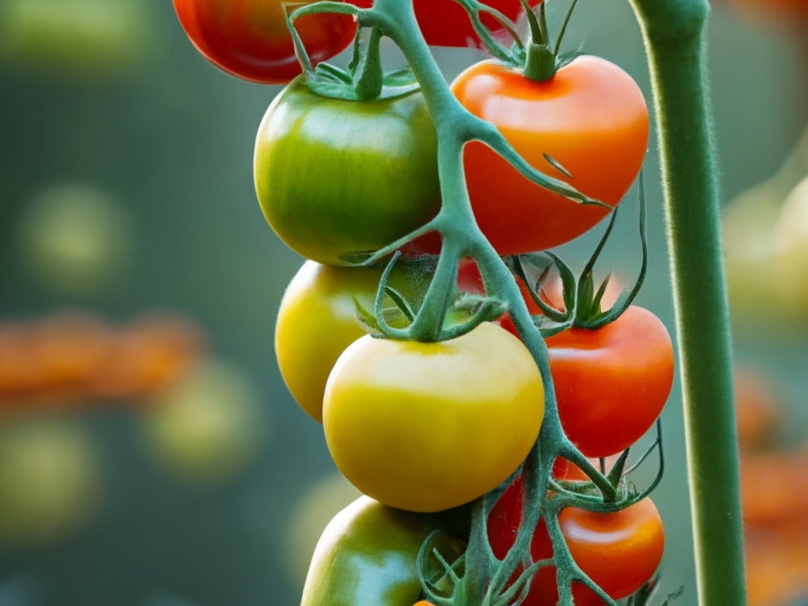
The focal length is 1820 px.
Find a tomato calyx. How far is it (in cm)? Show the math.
Location: (580, 286)
Endpoints: (535, 317), (644, 243)
Size in pixels = √((644 - 535)² + (317 - 243)²) = 132 px
Actual size ≈ 3.6 cm
Distance from the camera = focal length · actual size / size in pixels = 1820 · 3.6 / 132 = 49.6 cm
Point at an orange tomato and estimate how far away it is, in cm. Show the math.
Location: (555, 130)
Endpoints: (487, 236), (616, 66)
Size in pixels = √((616 - 487)² + (236 - 66)²) = 213 px
Actual size ≈ 5.5 cm
Distance from the camera = focal length · actual size / size in pixels = 1820 · 5.5 / 213 = 47.0 cm
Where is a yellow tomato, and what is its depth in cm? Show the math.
Location: (432, 417)
Endpoints: (326, 438), (541, 393)
Size in pixels = √((541 - 326)² + (438 - 393)²) = 220 px
Actual size ≈ 5.2 cm
Distance from the camera = focal length · actual size / size in pixels = 1820 · 5.2 / 220 = 43.0 cm
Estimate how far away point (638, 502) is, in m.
0.494
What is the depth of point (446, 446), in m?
0.426
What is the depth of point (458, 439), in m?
0.425
